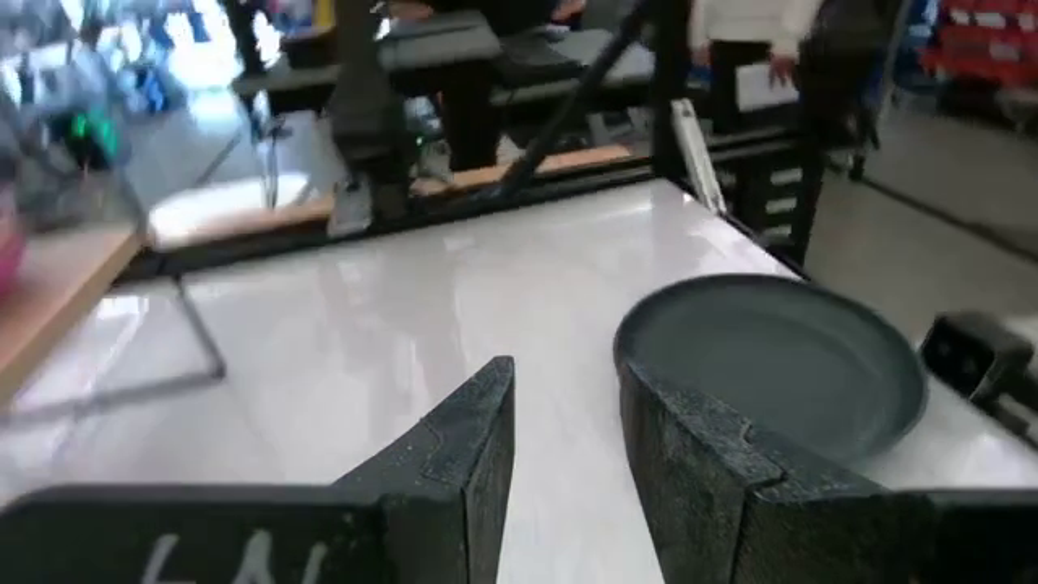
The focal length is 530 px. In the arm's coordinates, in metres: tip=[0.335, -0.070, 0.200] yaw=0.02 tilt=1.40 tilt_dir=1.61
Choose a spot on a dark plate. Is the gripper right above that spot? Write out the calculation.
Dark plate: pixel (764, 365)
Going straight down, the gripper lands: below the image
Gap right in the image ≈ 0.150 m
Gap up in the image ≈ 0.226 m
Image right, in the arm's axes = (cos(yaw), sin(yaw)) = (cos(0.02), sin(0.02)) = (1.000, 0.020)
Image up, in the arm's axes = (-sin(yaw), cos(yaw)) = (-0.020, 1.000)
Move = gap right × image right + gap up × image up = 0.150 × (1.000, 0.020) + 0.226 × (-0.020, 1.000) = (0.145, 0.229) m
New position = tip + move = (0.335, -0.070) + (0.145, 0.229) = (0.480, 0.159) m
Distance to move = √(0.145² + 0.229²) = 0.271 m
Lined up (within 0.02 m)? 0.271 ≥ 0.02, so no
